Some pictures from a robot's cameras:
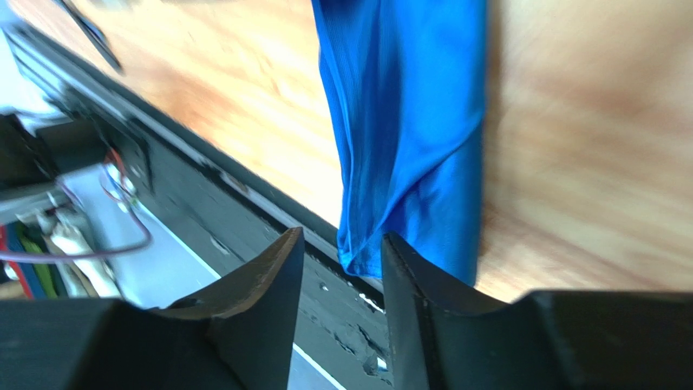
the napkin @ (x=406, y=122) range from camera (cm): 16.0
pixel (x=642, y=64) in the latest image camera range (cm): 10.7
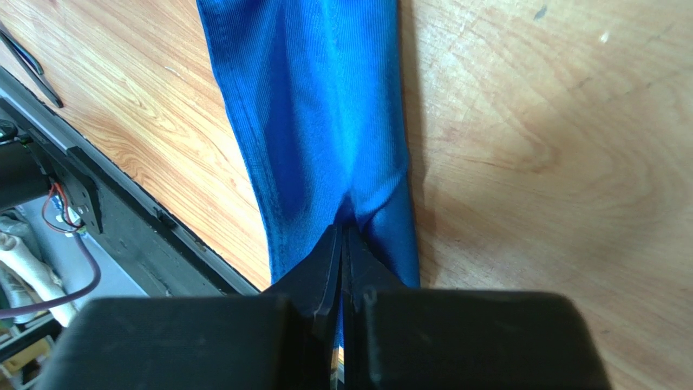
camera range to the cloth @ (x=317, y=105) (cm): 13.7
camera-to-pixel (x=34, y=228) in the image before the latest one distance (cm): 68.1
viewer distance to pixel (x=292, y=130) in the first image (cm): 22.0
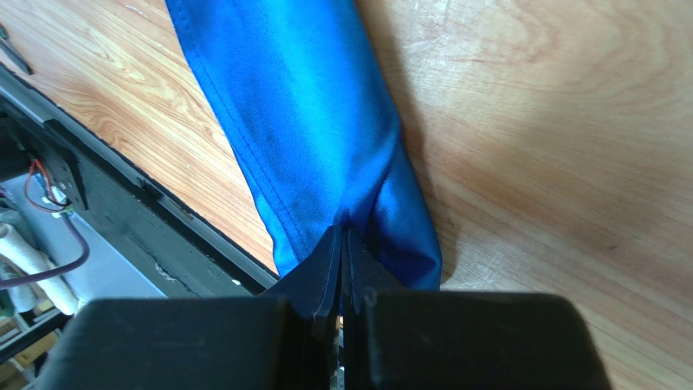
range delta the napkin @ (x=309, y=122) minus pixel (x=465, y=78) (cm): 3.6
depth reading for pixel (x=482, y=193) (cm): 11.2
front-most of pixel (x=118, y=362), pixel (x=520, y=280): pixel (x=118, y=362)
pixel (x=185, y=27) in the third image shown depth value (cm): 14.6
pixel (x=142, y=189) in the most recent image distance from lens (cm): 28.9
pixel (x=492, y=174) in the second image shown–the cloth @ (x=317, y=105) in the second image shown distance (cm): 7.0
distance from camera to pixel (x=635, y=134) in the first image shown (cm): 11.5
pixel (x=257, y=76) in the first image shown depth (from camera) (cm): 22.0
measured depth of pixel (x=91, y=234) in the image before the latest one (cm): 40.7
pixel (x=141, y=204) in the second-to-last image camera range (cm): 31.2
